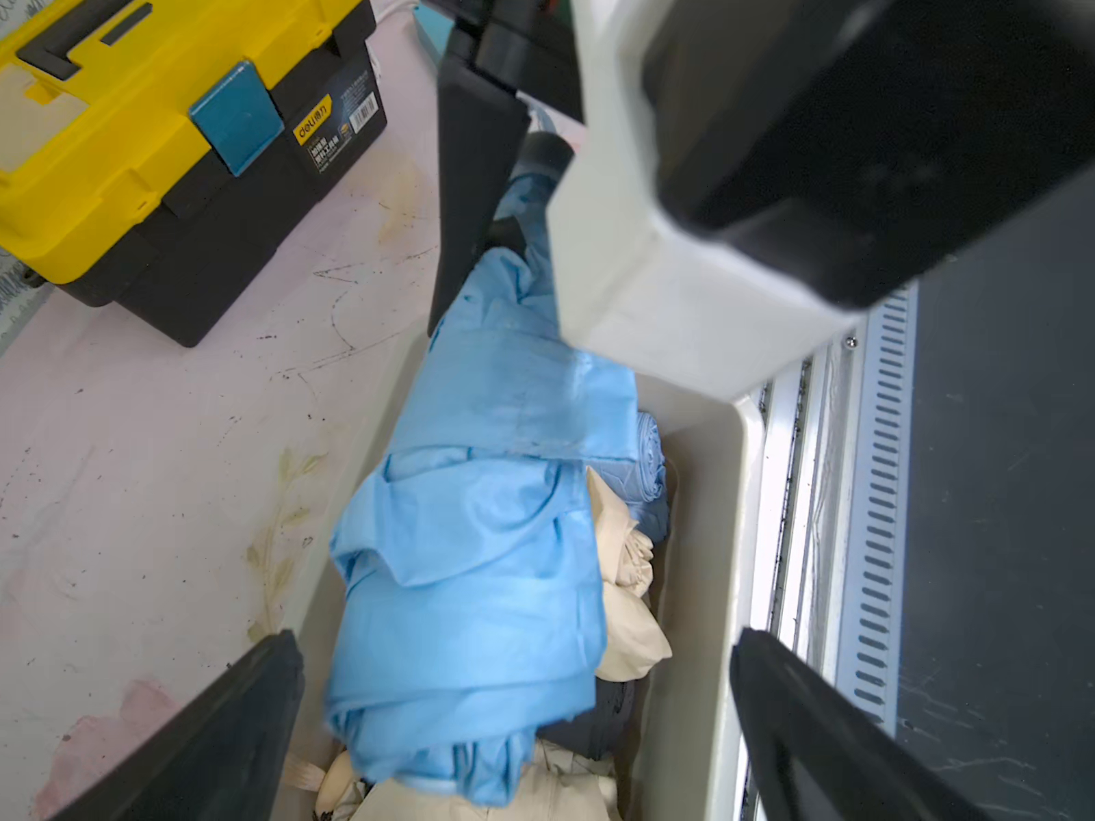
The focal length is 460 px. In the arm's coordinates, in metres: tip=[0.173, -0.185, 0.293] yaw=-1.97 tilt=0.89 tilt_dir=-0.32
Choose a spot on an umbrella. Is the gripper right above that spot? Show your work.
Umbrella: at (481, 569)
Going straight down, the gripper lands at: (516, 660)
Gap right in the image ≈ -0.006 m
Gap up in the image ≈ 0.016 m
Image right, in the arm's axes = (cos(yaw), sin(yaw)) = (cos(-1.97), sin(-1.97)) = (-0.389, -0.921)
Image up, in the arm's axes = (-sin(yaw), cos(yaw)) = (0.921, -0.389)
Move = gap right × image right + gap up × image up = -0.006 × (-0.389, -0.921) + 0.016 × (0.921, -0.389) = (0.017, -0.001) m
Goal = tip + move = (0.173, -0.185) + (0.017, -0.001) = (0.190, -0.186) m
Length of the move = √(0.017² + (-0.001)²) = 0.017 m
Lined up (within 0.02 m)? 0.017 < 0.02, so yes
